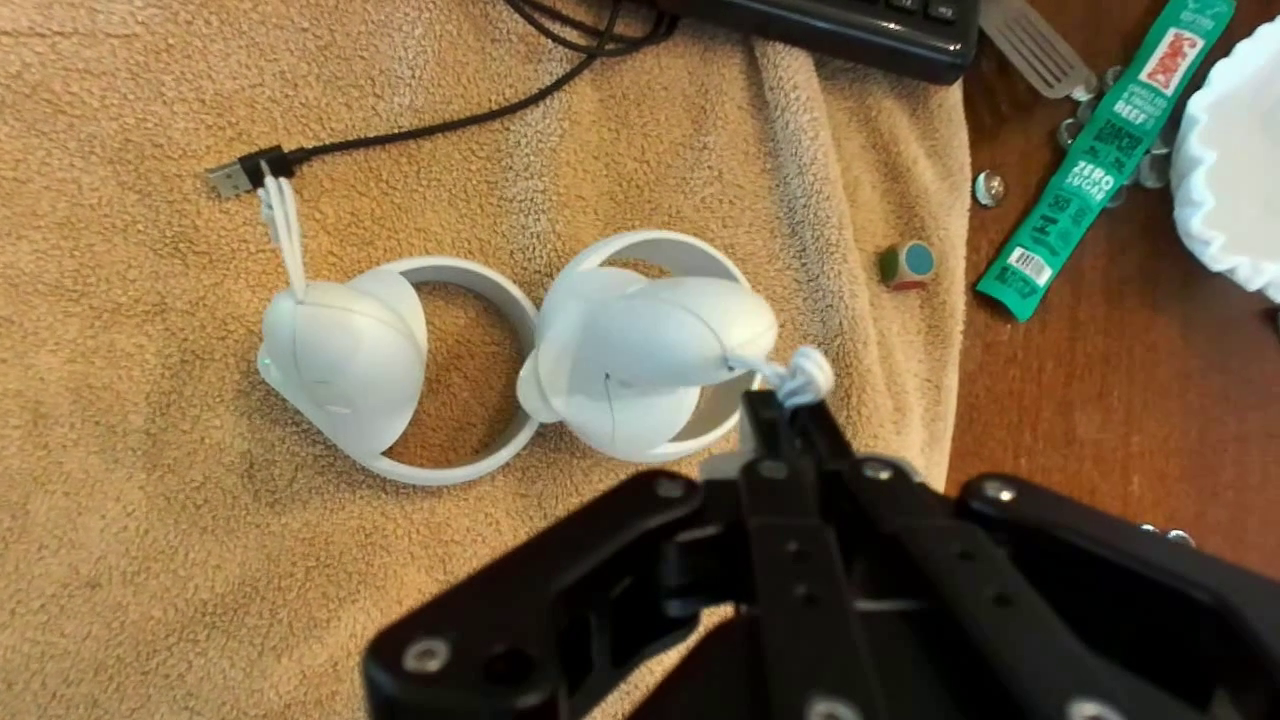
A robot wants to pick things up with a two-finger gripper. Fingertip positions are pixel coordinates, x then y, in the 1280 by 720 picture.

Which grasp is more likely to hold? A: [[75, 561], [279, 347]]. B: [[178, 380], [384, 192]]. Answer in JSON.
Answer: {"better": "B", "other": "finger_hits_object"}

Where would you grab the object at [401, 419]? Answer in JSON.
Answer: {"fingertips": [[245, 455], [425, 239]]}

